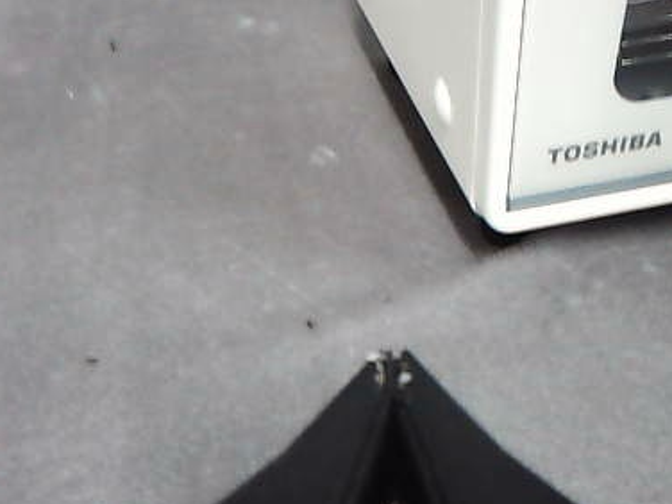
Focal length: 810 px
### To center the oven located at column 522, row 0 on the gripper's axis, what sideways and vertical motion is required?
Move 3.5 centimeters right and 4.8 centimeters up.

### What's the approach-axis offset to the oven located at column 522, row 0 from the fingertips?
Close to 12.5 centimeters.

